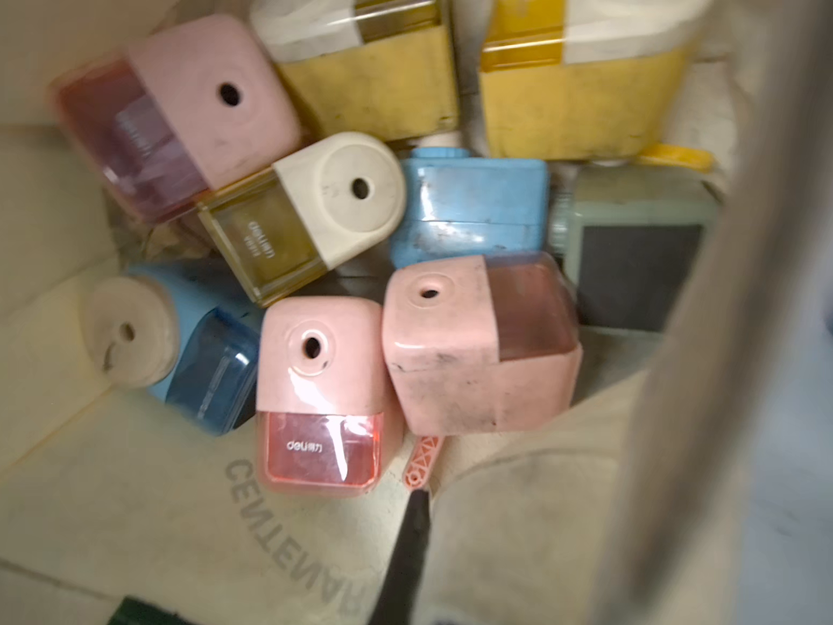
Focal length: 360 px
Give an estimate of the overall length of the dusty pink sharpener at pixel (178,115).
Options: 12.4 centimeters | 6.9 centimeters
6.9 centimeters
